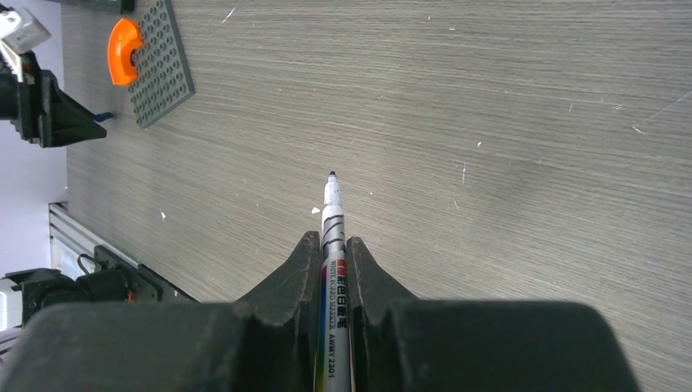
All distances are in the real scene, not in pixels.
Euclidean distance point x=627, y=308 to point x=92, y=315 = 30 cm
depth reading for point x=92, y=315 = 3 cm
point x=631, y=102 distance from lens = 22 cm
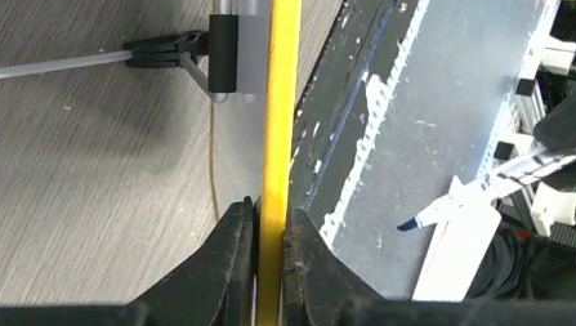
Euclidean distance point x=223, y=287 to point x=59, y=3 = 22 cm
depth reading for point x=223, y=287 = 9 cm
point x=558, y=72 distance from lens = 357 cm
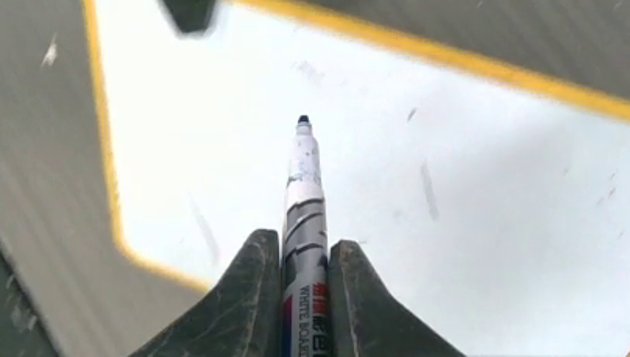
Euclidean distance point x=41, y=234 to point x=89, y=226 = 4 cm
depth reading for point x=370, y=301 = 10 cm
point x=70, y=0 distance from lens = 49 cm
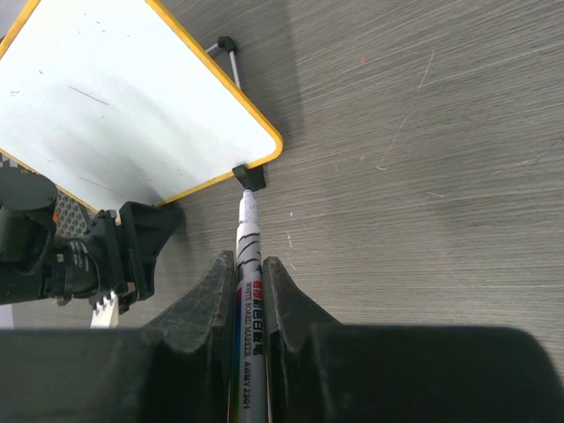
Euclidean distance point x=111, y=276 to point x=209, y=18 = 29 cm
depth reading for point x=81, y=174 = 42 cm
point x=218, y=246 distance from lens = 43 cm
